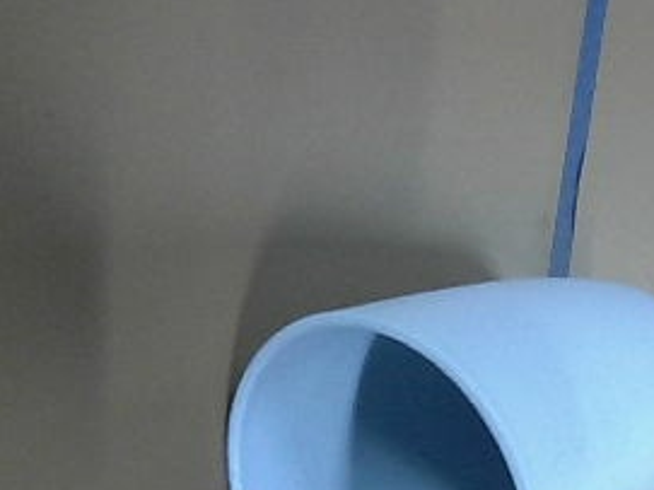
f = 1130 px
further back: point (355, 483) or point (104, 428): Point (355, 483)
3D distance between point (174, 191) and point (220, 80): 2.4 cm
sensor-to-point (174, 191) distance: 22.9 cm
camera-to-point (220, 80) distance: 23.3 cm
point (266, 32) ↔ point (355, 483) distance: 10.3 cm
